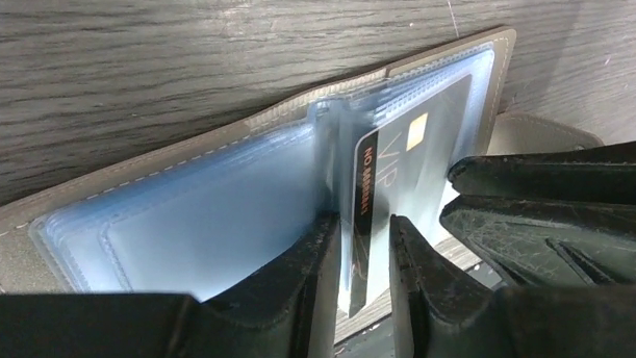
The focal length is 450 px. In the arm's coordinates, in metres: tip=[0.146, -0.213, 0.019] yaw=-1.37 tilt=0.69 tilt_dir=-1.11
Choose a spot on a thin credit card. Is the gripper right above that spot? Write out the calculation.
Thin credit card: at (404, 152)
Spot straight below the gripper: (362, 219)
Error right in the picture: about 0.016 m
Error up in the picture: about 0.021 m
Picture right, in the arm's axes = (cos(yaw), sin(yaw)) = (cos(-1.37), sin(-1.37)) = (0.199, -0.980)
Picture up, in the arm's axes = (-sin(yaw), cos(yaw)) = (0.980, 0.199)
Move = error right * picture right + error up * picture up = 0.016 * (0.199, -0.980) + 0.021 * (0.980, 0.199) = (0.024, -0.012) m
Goal = tip + move = (0.146, -0.213) + (0.024, -0.012) = (0.170, -0.225) m
Distance to move = sqrt(0.024^2 + (-0.012)^2) = 0.027 m
Lined up (within 0.02 m)? 0.027 >= 0.02, so no
